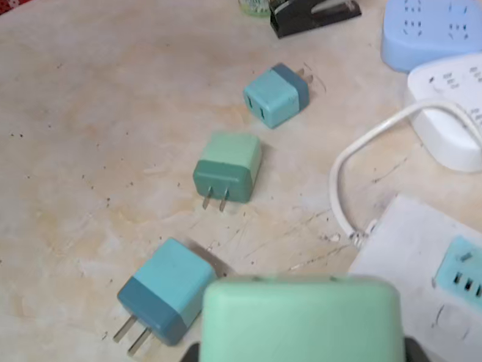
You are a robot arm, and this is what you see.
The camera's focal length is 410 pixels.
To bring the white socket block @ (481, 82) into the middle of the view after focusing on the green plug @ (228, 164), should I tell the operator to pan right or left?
right
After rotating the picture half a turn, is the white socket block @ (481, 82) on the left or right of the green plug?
left
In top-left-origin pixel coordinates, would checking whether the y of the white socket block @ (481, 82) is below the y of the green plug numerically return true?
yes
